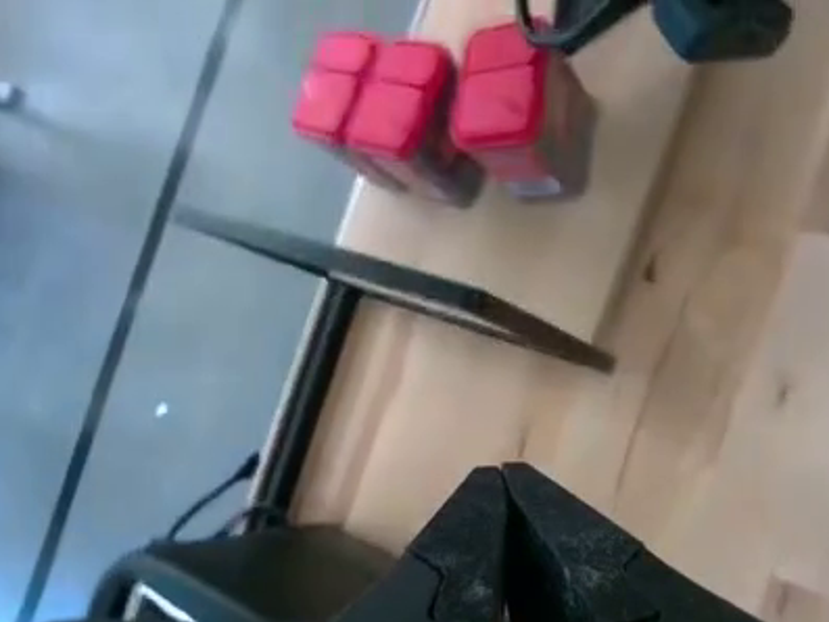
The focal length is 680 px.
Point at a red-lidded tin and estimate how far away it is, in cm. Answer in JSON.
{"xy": [525, 111], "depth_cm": 31.9}
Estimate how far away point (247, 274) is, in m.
1.797
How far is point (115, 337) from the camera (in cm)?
205.4
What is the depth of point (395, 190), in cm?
44.9
